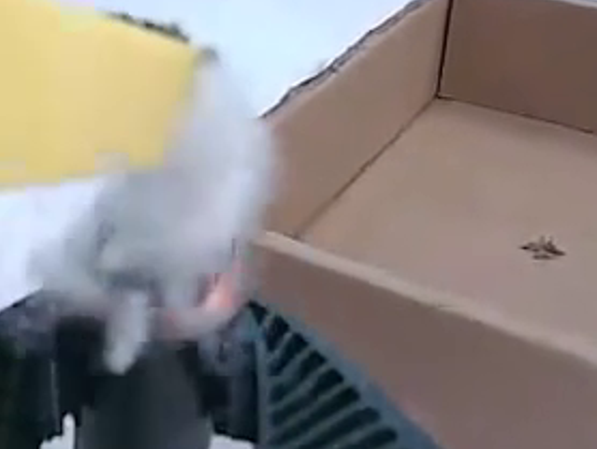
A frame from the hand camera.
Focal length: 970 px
<question>What distance is there between the surface at (147,396) and the surface at (125,198) in cm?</question>
<answer>2.6 cm</answer>
<question>What distance is there between the surface at (574,168) and the surface at (454,129) in cm?</question>
<answer>4.0 cm</answer>
<question>What distance is there between the surface at (505,3) and the surface at (424,9) in cm?</question>
<answer>2.7 cm</answer>
<question>What's the depth to the surface at (125,198) in cm?</question>
<answer>11.0 cm</answer>
